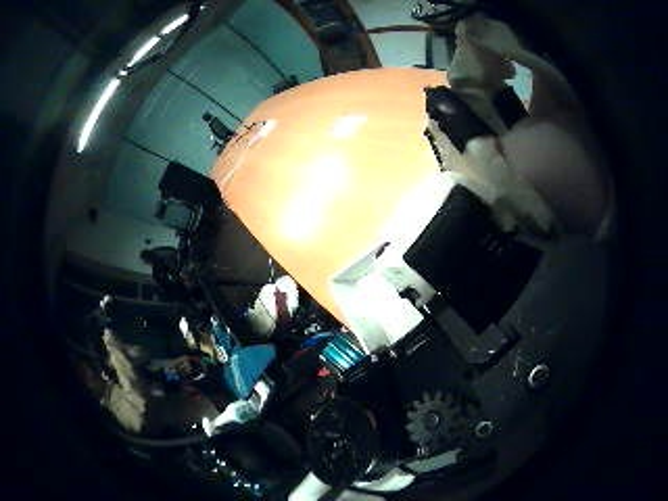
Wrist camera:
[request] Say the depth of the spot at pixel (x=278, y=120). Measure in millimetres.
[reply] 984 millimetres
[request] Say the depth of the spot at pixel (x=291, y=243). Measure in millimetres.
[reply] 615 millimetres
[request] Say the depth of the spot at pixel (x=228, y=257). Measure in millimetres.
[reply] 2275 millimetres
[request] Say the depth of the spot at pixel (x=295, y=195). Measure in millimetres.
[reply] 660 millimetres
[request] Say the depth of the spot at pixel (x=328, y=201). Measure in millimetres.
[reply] 567 millimetres
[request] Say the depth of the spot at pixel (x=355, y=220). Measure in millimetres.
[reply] 501 millimetres
